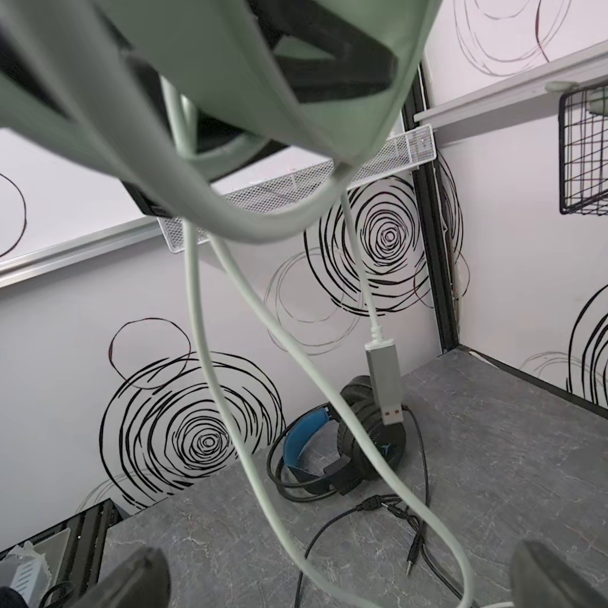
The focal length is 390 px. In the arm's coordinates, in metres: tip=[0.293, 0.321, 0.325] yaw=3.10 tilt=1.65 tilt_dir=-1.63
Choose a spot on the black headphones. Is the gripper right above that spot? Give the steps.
Black headphones: pixel (352, 469)
Where the gripper would land: below the image
Error right in the image ≈ -0.034 m
Error up in the image ≈ 0.348 m
Image right, in the arm's axes = (cos(yaw), sin(yaw)) = (cos(3.10), sin(3.10)) = (-0.999, 0.042)
Image up, in the arm's axes = (-sin(yaw), cos(yaw)) = (-0.042, -0.999)
Move = error right × image right + error up × image up = -0.034 × (-0.999, 0.042) + 0.348 × (-0.042, -0.999) = (0.019, -0.349) m
New position = tip + move = (0.293, 0.321) + (0.019, -0.349) = (0.312, -0.028) m
Distance to move = √(0.019² + (-0.349)²) = 0.350 m
Lined up (within 0.02 m)? 0.350 ≥ 0.02, so no
